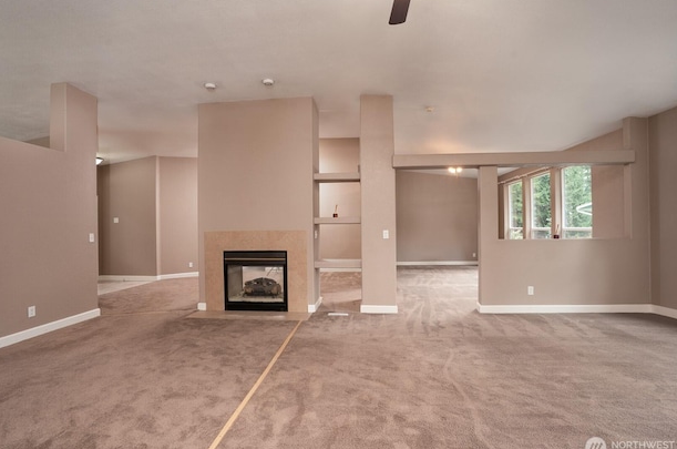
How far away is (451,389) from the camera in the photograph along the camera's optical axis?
2547mm

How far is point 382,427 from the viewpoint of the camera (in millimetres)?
2060

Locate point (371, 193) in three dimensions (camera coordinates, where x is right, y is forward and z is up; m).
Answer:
(0.47, 4.92, 0.44)

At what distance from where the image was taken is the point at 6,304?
11.8 feet

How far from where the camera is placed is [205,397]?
7.92ft

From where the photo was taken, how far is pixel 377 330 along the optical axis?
404cm

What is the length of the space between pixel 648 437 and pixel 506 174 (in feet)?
31.6

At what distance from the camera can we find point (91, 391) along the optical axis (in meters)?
2.51

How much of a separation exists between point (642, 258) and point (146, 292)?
8487 millimetres

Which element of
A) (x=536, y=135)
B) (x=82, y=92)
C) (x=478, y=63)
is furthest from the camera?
(x=536, y=135)

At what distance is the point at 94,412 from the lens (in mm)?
2203

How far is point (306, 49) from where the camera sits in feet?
11.5

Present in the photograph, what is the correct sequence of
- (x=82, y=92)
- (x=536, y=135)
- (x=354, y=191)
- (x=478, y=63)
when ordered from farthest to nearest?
(x=354, y=191)
(x=536, y=135)
(x=82, y=92)
(x=478, y=63)

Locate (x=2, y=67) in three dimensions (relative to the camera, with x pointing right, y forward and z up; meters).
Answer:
(-3.74, 3.76, 1.75)

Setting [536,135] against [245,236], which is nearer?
[245,236]

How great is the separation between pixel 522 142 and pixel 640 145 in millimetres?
2423

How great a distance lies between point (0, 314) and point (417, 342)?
4.40m

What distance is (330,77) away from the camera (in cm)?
420

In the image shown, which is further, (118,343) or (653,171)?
(653,171)

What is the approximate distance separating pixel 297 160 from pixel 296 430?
365 cm

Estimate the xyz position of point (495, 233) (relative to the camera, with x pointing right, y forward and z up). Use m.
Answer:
(2.28, 5.02, -0.13)

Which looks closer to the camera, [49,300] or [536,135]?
[49,300]

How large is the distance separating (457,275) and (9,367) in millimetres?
8302
